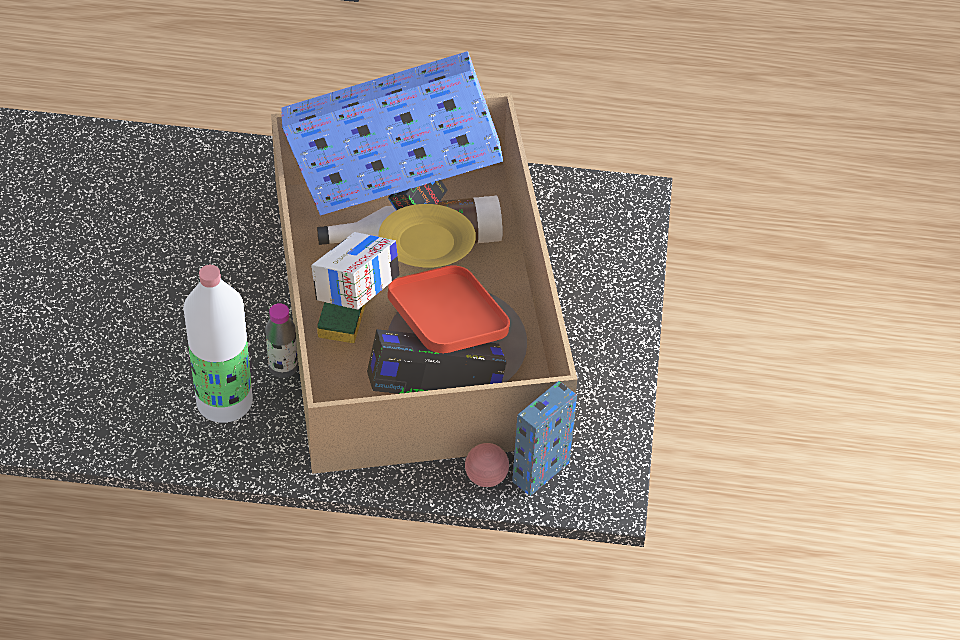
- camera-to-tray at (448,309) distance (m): 3.16
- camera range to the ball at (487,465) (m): 3.04
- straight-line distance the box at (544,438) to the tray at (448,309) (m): 0.30
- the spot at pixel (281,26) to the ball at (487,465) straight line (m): 1.92
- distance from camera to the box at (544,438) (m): 2.98
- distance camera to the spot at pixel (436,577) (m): 3.77
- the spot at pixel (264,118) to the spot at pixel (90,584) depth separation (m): 0.75
